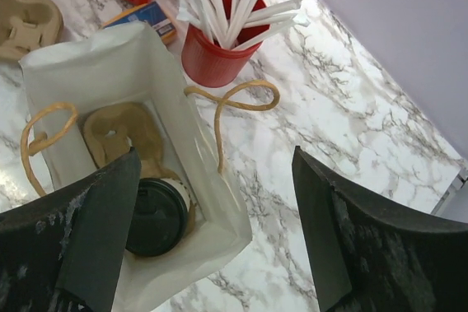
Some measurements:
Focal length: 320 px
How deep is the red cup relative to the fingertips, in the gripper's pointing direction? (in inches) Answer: 11.1 inches
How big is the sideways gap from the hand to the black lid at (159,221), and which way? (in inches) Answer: left by 2.8 inches
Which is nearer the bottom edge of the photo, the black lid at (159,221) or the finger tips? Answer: the black lid at (159,221)
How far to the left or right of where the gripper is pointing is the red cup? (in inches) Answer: left by 0.7 inches
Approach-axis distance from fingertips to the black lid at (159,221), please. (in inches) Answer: 2.5 inches
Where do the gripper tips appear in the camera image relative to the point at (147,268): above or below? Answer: above
